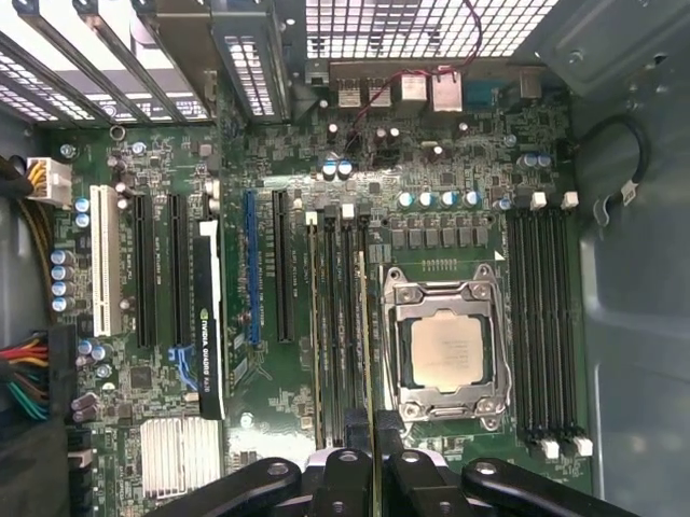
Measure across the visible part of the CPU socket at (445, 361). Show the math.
Real size ≈ 8.2 cm
Edges: (443, 283), (448, 418)
Size in the image = √((448 - 443)² + (418 - 283)²) = 135 px
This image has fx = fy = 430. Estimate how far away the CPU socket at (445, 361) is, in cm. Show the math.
Distance = focal length · real size / size in the image = 430 · 8.2 / 135 = 26.1 cm
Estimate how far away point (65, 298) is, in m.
0.244
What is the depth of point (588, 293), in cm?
26.7
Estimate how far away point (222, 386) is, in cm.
18.7
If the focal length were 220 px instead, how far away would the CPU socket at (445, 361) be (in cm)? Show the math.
Distance = focal length · real size / size in the image = 220 · 8.2 / 135 = 13.4 cm
